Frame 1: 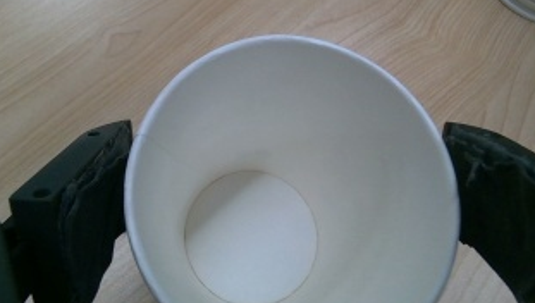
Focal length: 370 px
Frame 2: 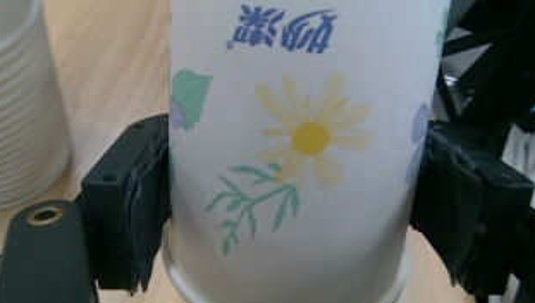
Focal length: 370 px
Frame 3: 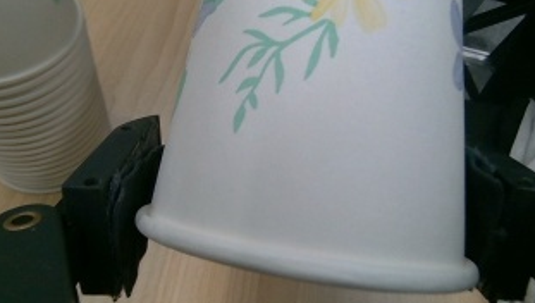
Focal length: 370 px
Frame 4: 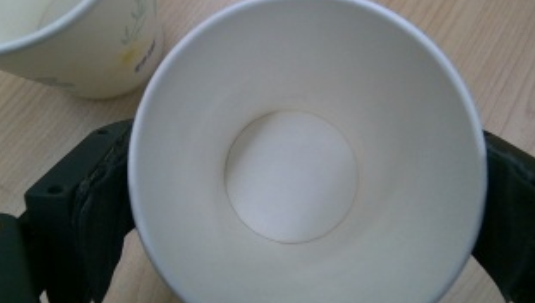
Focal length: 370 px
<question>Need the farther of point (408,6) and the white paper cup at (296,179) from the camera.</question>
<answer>Point (408,6), I'd say.</answer>
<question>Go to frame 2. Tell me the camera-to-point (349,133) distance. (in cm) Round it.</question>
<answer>I'd say 7 centimetres.</answer>
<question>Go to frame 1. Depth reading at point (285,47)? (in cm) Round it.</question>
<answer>About 8 centimetres.</answer>
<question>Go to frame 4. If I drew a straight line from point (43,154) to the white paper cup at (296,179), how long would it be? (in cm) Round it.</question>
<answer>I get 11 centimetres.</answer>
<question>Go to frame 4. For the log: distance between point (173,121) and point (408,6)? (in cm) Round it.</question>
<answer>Best guess: 13 centimetres.</answer>
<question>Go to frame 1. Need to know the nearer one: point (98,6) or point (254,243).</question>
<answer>Point (254,243) is the nearer one.</answer>
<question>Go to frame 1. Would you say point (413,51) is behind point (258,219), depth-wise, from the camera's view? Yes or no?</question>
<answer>yes</answer>
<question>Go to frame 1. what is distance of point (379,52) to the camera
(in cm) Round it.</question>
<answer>Roughly 20 centimetres from the viewpoint.</answer>
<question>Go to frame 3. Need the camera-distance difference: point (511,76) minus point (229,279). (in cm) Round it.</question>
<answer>Point (511,76) is farther by 23 centimetres.</answer>
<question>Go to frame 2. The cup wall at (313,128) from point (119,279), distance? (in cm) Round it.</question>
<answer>Around 5 centimetres.</answer>
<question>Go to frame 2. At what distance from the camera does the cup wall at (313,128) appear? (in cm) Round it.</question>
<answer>7 centimetres from the camera.</answer>
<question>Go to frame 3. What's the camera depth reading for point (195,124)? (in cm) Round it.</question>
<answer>Point (195,124) sits about 7 centimetres away.</answer>
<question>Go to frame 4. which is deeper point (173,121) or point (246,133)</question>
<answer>Point (246,133) sits farther back.</answer>
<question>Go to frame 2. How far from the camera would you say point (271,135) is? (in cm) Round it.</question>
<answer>Close to 7 centimetres.</answer>
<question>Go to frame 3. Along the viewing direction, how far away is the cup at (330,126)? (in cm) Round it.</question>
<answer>It's 6 centimetres away.</answer>
